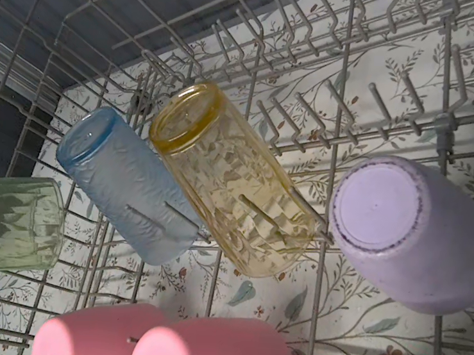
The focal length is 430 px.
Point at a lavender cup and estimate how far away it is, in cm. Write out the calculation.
Location: (414, 232)
Edges: (375, 285), (456, 186)
Apparent size = √((456 - 375)² + (285 - 186)²) = 128 px
Actual size ≈ 6.2 cm
Distance from the camera = focal length × actual size / apparent size = 430 × 6.2 / 128 = 20.8 cm
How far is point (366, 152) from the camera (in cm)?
40.5
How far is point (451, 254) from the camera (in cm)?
21.8
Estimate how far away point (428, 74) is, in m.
0.398
